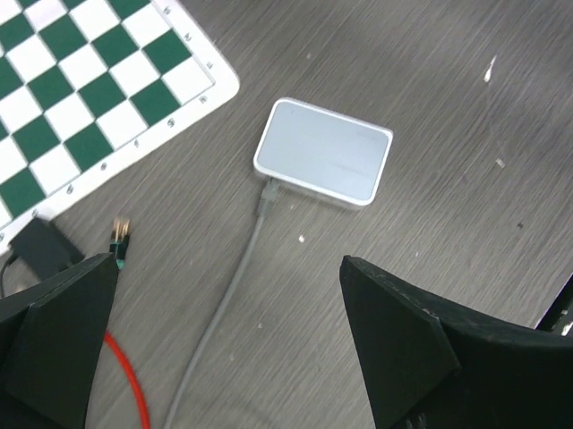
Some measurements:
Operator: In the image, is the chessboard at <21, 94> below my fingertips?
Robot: no
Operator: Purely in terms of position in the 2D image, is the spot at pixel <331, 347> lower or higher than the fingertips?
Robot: lower
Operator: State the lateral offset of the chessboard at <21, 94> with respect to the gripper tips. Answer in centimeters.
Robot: left by 20.0 centimeters
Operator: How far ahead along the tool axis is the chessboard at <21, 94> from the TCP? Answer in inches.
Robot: 9.6 inches
